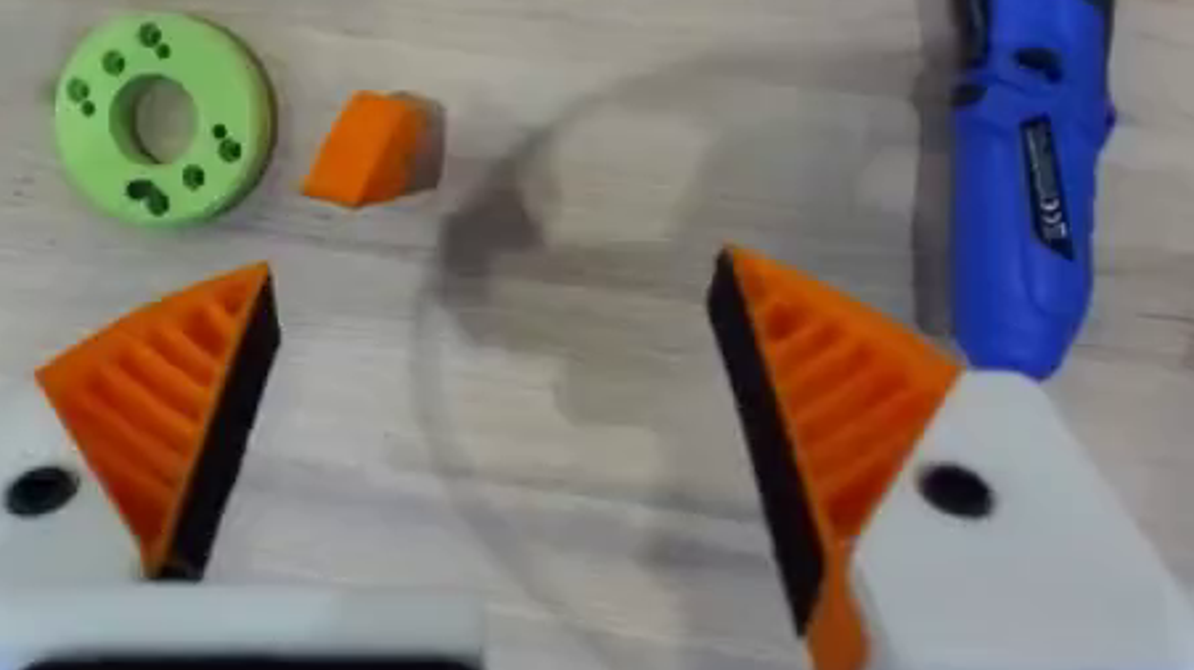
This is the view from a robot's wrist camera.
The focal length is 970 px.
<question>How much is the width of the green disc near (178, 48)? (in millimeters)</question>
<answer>91 millimetres</answer>
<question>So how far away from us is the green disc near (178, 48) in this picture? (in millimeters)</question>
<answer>396 millimetres</answer>
